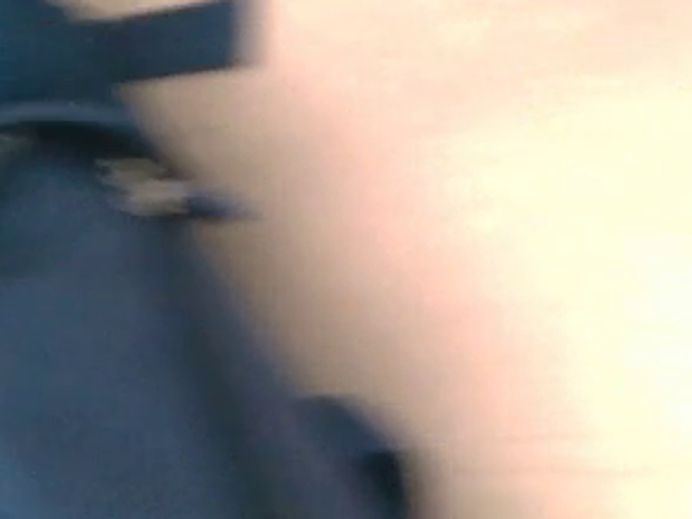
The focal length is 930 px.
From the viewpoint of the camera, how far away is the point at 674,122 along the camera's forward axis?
233mm

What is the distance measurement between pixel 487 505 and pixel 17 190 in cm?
14.8

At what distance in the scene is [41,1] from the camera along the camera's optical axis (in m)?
0.28

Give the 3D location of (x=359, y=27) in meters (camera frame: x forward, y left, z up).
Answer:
(0.284, -0.004, 0.070)

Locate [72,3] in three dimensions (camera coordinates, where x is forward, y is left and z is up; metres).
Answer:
(0.350, 0.103, 0.097)

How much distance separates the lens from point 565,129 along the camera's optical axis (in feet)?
0.81

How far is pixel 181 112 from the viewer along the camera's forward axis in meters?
0.32

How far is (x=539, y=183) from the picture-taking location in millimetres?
249

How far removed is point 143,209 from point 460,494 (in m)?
0.12

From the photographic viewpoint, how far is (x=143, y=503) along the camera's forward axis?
0.669ft

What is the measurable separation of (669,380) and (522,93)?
85 mm

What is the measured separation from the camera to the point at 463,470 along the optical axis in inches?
9.81

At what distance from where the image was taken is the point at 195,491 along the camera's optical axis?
20.7cm

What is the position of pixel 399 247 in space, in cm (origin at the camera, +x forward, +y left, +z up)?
(26.7, -1.5, 0.3)

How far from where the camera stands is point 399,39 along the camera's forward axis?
10.85 inches

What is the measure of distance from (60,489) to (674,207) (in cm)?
16.1

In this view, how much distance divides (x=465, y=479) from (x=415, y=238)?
68 millimetres

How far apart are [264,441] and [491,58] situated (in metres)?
0.12
